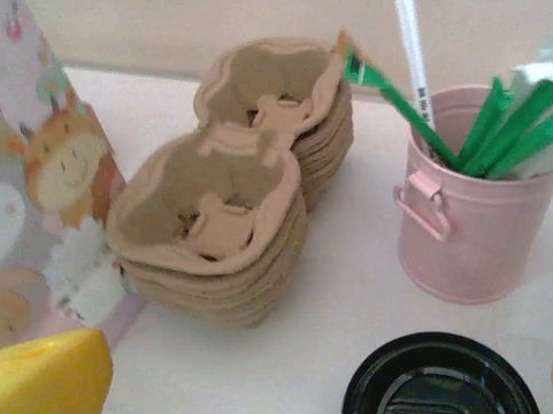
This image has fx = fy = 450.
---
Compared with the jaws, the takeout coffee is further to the right in the image.
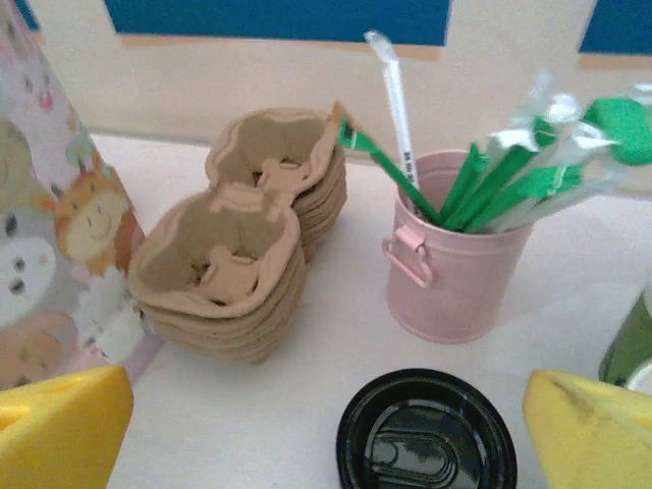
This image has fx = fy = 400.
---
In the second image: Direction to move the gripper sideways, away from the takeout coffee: left.
